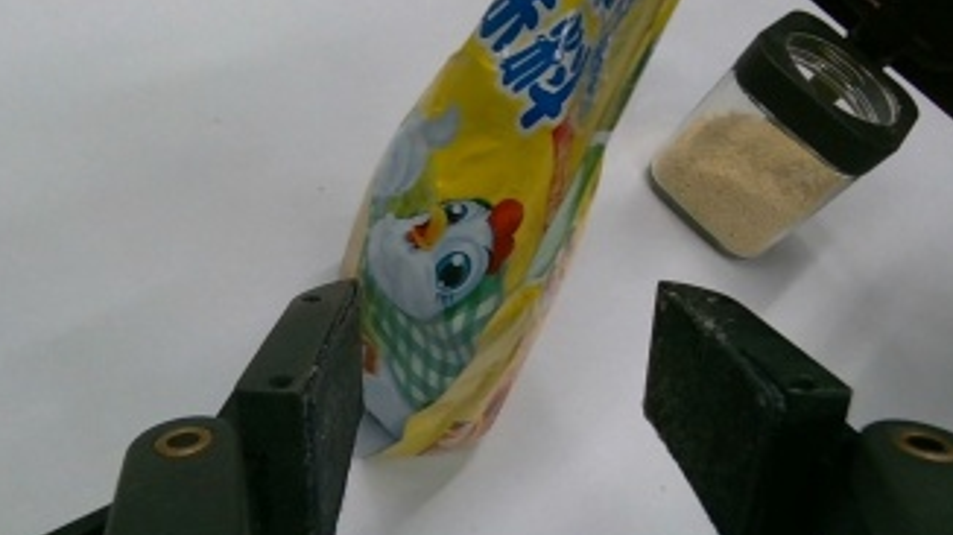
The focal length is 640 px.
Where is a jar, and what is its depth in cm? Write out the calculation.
Position in the image: (802, 115)
Edge pixels: (721, 82), (832, 193)
Apparent size = sqrt((832 - 721)^2 + (193 - 82)^2) = 157 px
Actual size: about 6.7 cm
Distance = focal length * actual size / apparent size = 640 * 6.7 / 157 = 27.3 cm
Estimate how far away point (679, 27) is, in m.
0.42
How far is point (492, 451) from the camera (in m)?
0.22
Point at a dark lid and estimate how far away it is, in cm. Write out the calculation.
Position in the image: (781, 74)
Edge pixels: (759, 38), (896, 147)
Apparent size = sqrt((896 - 759)^2 + (147 - 38)^2) = 175 px
Actual size: about 7.0 cm
Distance = focal length * actual size / apparent size = 640 * 7.0 / 175 = 25.6 cm
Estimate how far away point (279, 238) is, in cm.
22.9
